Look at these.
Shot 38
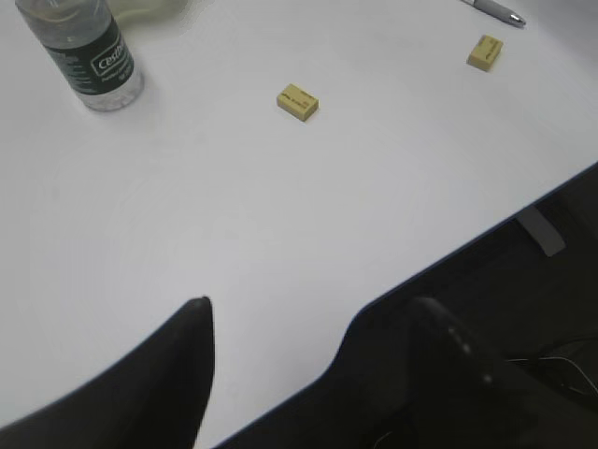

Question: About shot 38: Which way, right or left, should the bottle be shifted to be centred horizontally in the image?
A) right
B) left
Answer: A)

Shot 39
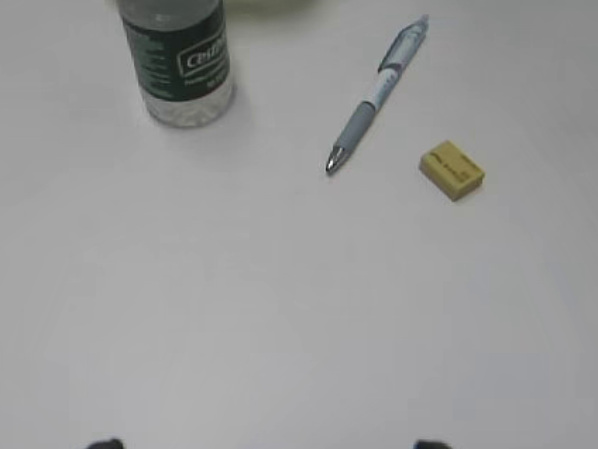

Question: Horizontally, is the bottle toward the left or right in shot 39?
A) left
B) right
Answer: A)

